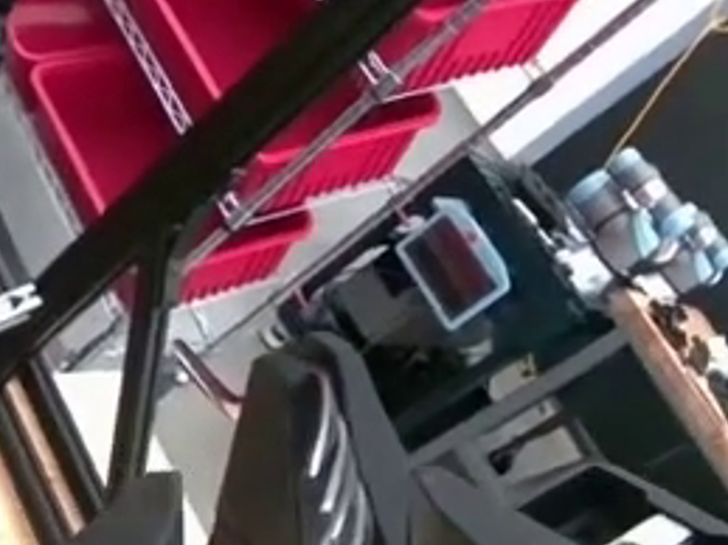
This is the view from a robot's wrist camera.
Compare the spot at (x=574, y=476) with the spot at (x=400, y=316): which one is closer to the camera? The spot at (x=574, y=476)
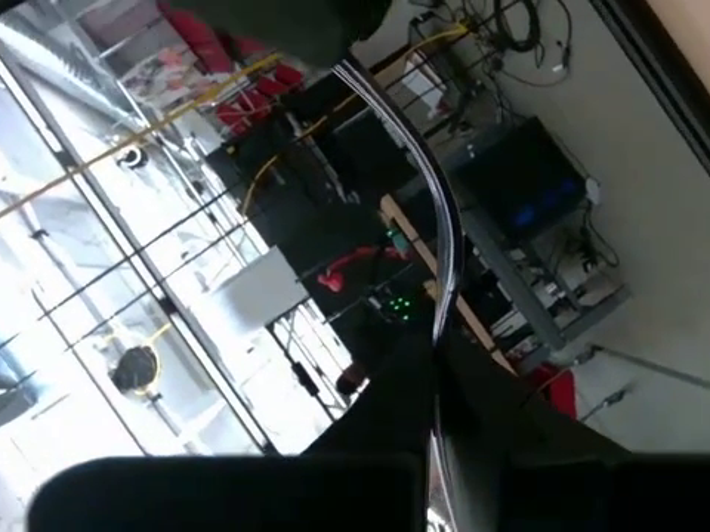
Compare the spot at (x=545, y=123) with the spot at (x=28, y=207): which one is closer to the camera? The spot at (x=545, y=123)
